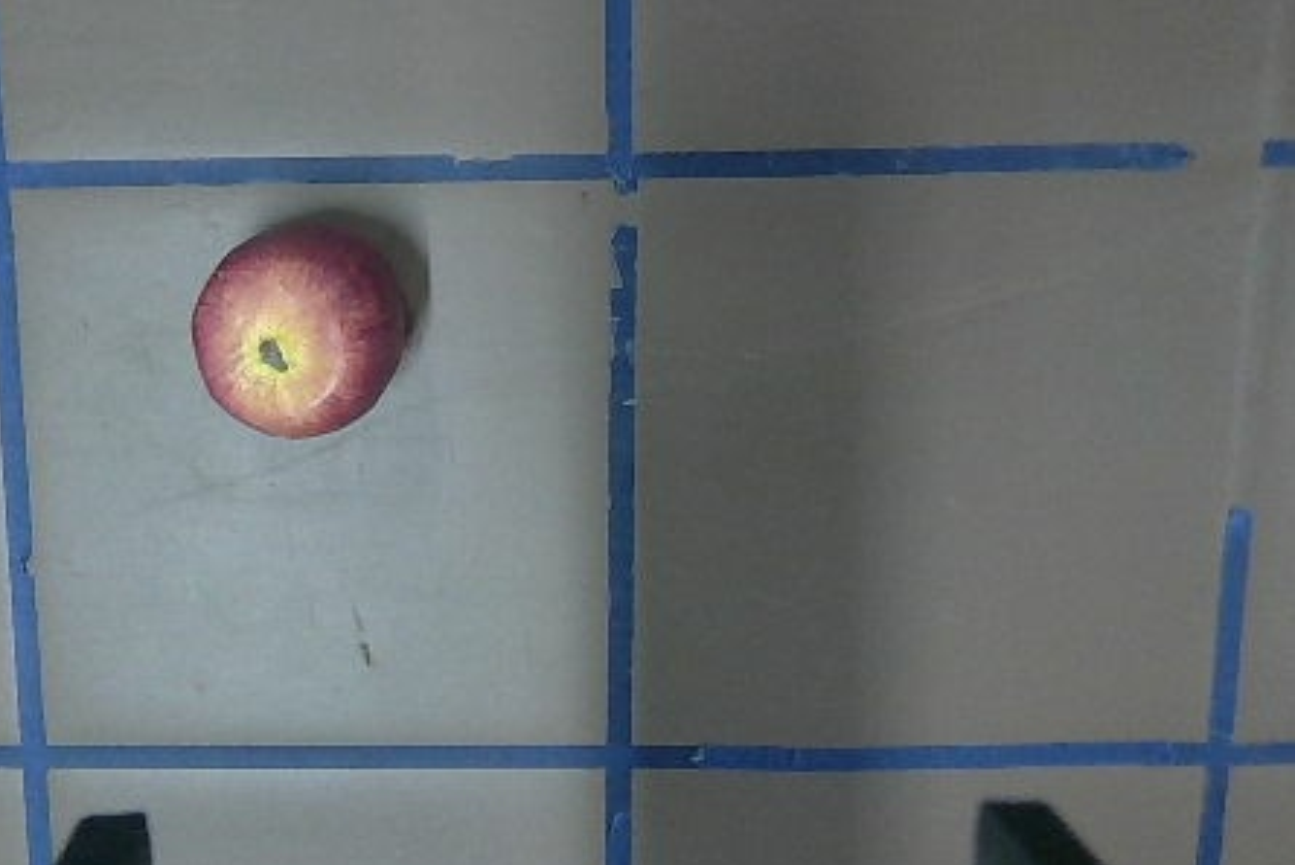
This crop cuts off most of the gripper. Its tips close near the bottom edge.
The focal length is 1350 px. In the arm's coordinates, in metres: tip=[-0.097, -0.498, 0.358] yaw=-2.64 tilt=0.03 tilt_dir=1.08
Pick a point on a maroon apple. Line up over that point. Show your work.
Maroon apple: pixel (301, 333)
Spot straight below the gripper: (513, 376)
Gap right in the image: about -0.073 m
Gap up in the image: about 0.025 m
Image right, in the arm's axes = (cos(yaw), sin(yaw)) = (cos(-2.64), sin(-2.64)) = (-0.877, -0.481)
Image up, in the arm's axes = (-sin(yaw), cos(yaw)) = (0.481, -0.877)
Move = gap right * image right + gap up * image up = -0.073 * (-0.877, -0.481) + 0.025 * (0.481, -0.877) = (0.076, 0.013) m
Target = tip + move = (-0.097, -0.498) + (0.076, 0.013) = (-0.021, -0.485) m
Distance to move = sqrt(0.076^2 + 0.013^2) = 0.077 m
Lined up before the move (within 0.02 m)? 0.077 >= 0.02, so no
